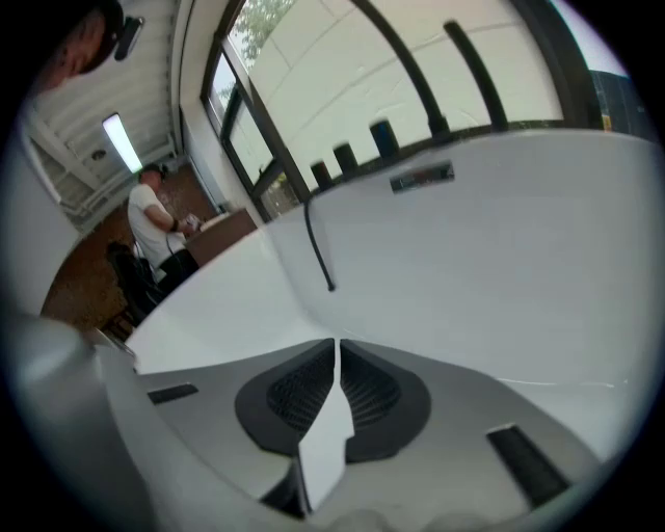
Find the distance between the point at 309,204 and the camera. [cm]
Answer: 41.5 cm.
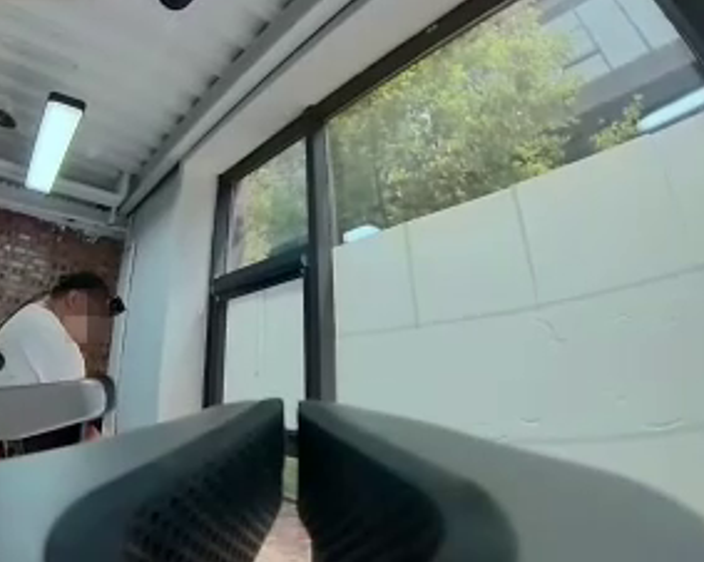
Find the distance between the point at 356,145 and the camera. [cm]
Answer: 166.5 cm.
